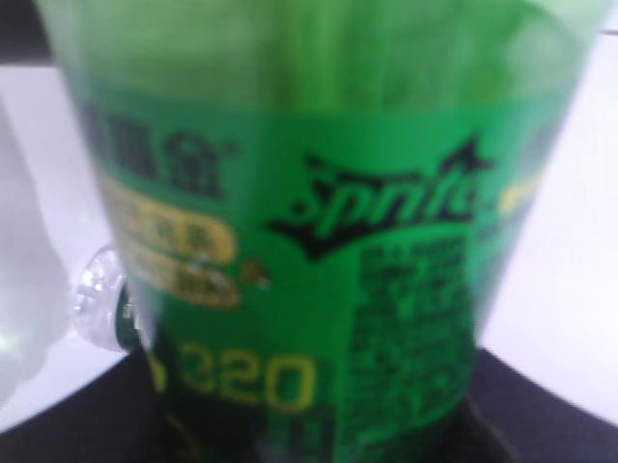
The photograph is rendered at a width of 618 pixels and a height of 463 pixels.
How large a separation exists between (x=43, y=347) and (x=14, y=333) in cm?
2.3

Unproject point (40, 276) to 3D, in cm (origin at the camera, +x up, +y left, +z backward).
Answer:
(-2.7, 11.7, -20.7)

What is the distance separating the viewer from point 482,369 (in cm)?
7.8

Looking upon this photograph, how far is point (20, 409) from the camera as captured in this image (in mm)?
202

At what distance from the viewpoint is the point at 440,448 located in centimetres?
6.7

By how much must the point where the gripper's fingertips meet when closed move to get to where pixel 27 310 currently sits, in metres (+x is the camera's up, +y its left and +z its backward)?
(-0.015, 0.118, -0.080)

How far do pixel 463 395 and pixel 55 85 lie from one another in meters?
0.197

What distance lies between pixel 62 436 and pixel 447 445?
0.050m

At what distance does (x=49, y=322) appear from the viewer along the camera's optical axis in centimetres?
21.6

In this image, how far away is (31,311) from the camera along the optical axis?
0.203m

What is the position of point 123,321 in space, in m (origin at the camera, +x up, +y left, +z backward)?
(-0.054, 0.093, -0.237)

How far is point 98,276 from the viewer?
23.9 cm

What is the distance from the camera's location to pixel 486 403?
6.8 cm

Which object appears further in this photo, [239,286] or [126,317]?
[126,317]

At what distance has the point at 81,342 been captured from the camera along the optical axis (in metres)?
0.243

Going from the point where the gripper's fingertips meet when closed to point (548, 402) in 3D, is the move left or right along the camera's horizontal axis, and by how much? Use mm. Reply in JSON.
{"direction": "right", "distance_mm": 35}

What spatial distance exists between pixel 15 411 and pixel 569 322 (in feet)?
0.861

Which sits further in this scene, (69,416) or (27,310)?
(27,310)

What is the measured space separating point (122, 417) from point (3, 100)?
0.155m

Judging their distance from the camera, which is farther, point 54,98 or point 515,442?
point 54,98

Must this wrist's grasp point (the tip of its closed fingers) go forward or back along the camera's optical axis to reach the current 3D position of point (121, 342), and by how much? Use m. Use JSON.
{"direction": "forward", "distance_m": 0.118}

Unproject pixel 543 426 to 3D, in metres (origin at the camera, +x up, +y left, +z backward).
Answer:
(-0.027, -0.030, -0.061)

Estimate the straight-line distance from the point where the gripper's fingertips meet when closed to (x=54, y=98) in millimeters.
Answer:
149

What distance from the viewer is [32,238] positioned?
0.654 ft

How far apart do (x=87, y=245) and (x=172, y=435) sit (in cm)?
19.5
